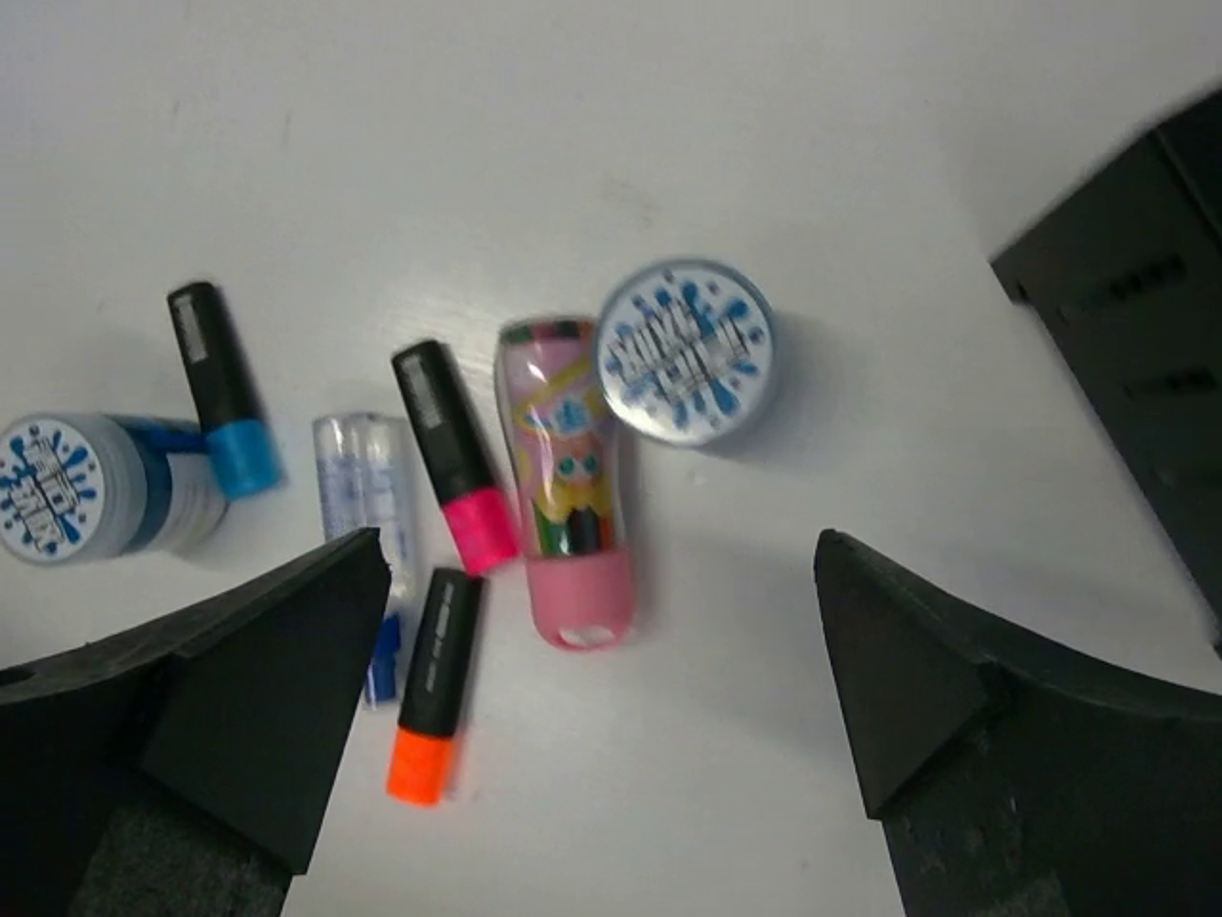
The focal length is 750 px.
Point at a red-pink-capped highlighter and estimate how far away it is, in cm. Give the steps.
Pixel: (464, 486)
Edges: (414, 344), (495, 566)
Size in the image = sqrt((495 - 414)^2 + (566 - 344)^2) = 236 px
Physical size: about 10.4 cm
Distance from the camera = focal length * physical size / size in the image = 750 * 10.4 / 236 = 33.1 cm
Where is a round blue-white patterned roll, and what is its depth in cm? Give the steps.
Pixel: (684, 344)
Edges: (686, 260), (686, 446)
Size in the image = 446 - 260 = 186 px
Physical size: about 6.1 cm
Distance from the camera = focal length * physical size / size in the image = 750 * 6.1 / 186 = 24.6 cm
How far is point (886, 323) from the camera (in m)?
0.302
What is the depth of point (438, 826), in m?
0.342
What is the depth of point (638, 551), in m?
0.323
